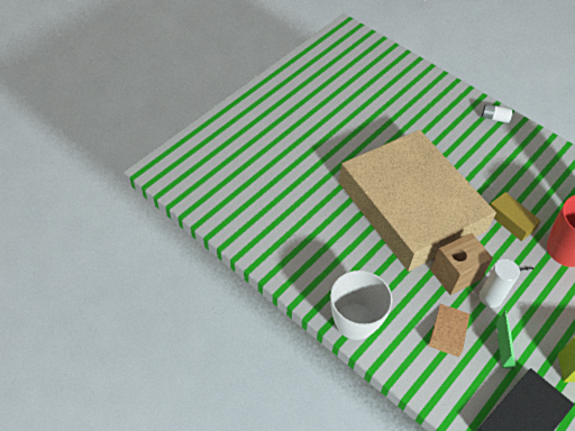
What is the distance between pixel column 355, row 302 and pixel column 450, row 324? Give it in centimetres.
14.5

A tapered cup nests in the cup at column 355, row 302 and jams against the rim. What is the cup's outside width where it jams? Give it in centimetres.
8.3

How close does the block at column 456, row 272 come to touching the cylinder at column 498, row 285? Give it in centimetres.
1.4

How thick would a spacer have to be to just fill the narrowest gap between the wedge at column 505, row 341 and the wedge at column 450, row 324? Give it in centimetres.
4.0

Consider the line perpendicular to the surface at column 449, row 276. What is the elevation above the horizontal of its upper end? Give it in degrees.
0

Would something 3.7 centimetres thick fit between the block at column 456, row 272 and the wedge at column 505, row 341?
Yes.

